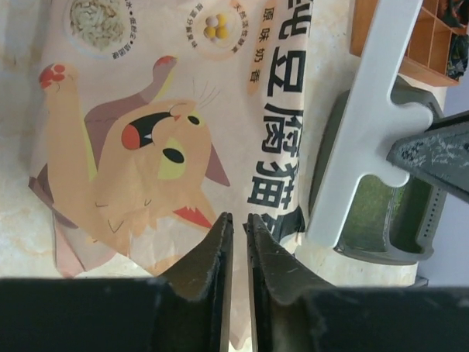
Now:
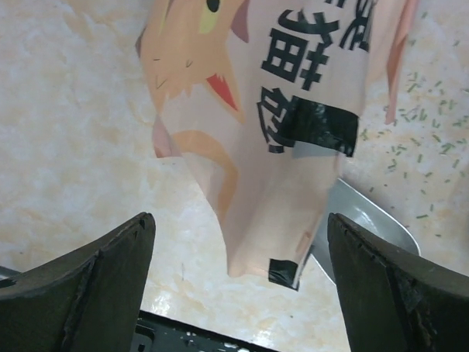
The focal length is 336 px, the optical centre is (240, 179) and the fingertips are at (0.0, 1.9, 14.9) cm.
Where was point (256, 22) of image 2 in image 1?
[235, 172]
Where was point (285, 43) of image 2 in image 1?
[266, 184]
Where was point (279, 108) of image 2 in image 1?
[269, 225]
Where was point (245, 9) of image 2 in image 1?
[217, 161]
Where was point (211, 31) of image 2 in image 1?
[179, 177]
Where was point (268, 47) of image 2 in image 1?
[252, 188]
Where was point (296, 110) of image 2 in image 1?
[282, 223]
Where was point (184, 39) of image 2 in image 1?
[138, 184]
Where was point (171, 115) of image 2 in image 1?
[144, 250]
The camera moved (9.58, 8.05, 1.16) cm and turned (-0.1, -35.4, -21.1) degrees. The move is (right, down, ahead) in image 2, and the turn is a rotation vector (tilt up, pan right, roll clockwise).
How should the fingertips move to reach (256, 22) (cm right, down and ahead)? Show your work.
In image 1: (235, 172)
Lens distortion: small
Corrected for the turn = (235, 172) rotated by (0.1, 35.4, 21.1) degrees = (469, 213)
Shift in x = 469 - 256 = 213 px
Pixels from centre = 469 - 240 = 229 px
Depth = (focal length * move right - pixels from centre * move ahead) / shift = (336 * 9.58 - 229 * 1.16) / 213 = (3218.88 - 265.64) / 213 = 2953.24 / 213 = 13.9 cm
Right of the camera = (x - centre x) * depth / focal length = (256 - 240) * 13.9 / 336 = 0.7 cm
Down from the camera = (y - centre y) * depth / focal length = (22 - 179) * 13.9 / 336 = -6.5 cm
From the fingertips = (right, down, depth) - fingertips = (0.7, -6.5, 13.9) - (0.0, 1.9, 14.9) = (0.7, -8.4, -1.0) cm
If I closed now, would that point be between the fingertips? no
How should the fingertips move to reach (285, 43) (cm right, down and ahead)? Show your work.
In image 1: (266, 184)
Lens distortion: small
Corrected for the turn = (266, 184) rotated by (0.1, 35.4, 21.1) degrees = (509, 243)
Shift in x = 509 - 285 = 224 px
Pixels from centre = 509 - 240 = 269 px
Depth = (focal length * move right - pixels from centre * move ahead) / shift = (336 * 9.58 - 269 * 1.16) / 224 = (3218.88 - 312.04) / 224 = 2906.84 / 224 = 13.0 cm
Right of the camera = (x - centre x) * depth / focal length = (285 - 240) * 13.0 / 336 = 1.7 cm
Down from the camera = (y - centre y) * depth / focal length = (43 - 179) * 13.0 / 336 = -5.3 cm
From the fingertips = (right, down, depth) - fingertips = (1.7, -5.3, 13.0) - (0.0, 1.9, 14.9) = (1.7, -7.2, -1.9) cm
If I closed now, would that point be between the fingertips? no
